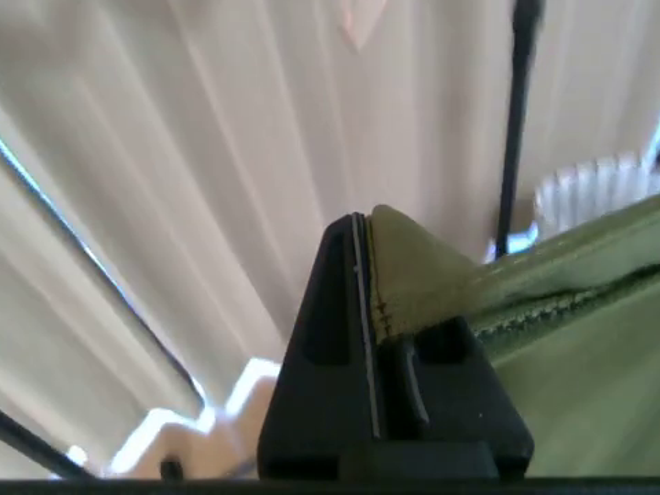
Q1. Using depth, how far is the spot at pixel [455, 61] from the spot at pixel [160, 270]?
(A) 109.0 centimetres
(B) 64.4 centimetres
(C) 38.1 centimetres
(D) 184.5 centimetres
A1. B

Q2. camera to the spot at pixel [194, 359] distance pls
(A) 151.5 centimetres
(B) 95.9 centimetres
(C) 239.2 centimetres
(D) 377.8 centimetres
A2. B

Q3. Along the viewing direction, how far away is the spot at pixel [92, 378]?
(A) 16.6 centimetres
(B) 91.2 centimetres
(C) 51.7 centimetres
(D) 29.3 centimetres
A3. B

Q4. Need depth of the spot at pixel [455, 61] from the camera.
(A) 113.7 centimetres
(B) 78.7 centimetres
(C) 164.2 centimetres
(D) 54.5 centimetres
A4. B

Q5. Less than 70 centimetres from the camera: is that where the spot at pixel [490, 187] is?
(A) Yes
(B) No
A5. B

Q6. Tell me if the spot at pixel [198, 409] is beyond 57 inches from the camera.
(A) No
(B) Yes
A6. A

